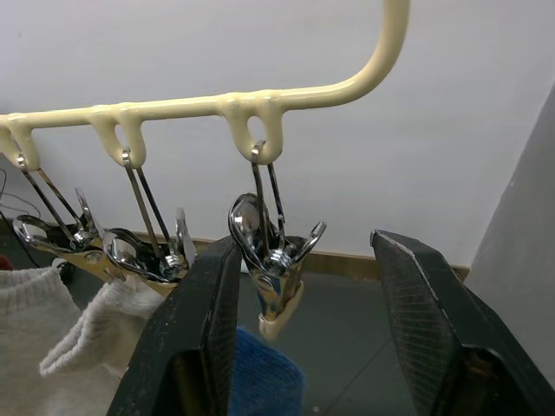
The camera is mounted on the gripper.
[request] please estimate depth for point column 232, row 321
Tell me briefly.
[reply] The z-distance from the camera to point column 232, row 321 is 8.1 cm.
[request] Depth reading at point column 44, row 305? Tell me briefly.
[reply] Looking through the camera, point column 44, row 305 is about 21.1 cm away.
[request] Relative to the camera, is point column 396, row 290 nearer than point column 494, row 326?
[reply] No
[request] Kindly provide the distance between point column 44, row 305 and point column 232, row 321. Tell me briefly.
[reply] The distance separating point column 44, row 305 and point column 232, row 321 is roughly 18.9 cm.
[request] What's the depth of point column 80, row 357 in this frame? Tell me briefly.
[reply] Measured from the camera, point column 80, row 357 is 17.6 cm away.
[request] Are the camera and point column 198, row 104 separated by more than 10 cm?
[reply] Yes
